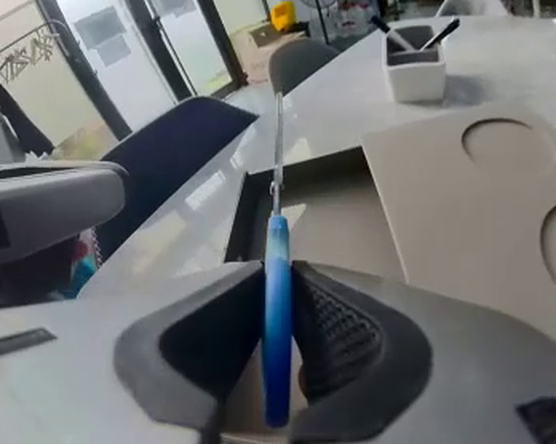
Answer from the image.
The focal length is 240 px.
Operator: Does this frame include the box?
Robot: yes
Operator: Would you say the surface at (181, 98) is behind the surface at (355, 257), depth-wise, from the camera's view?
Robot: yes
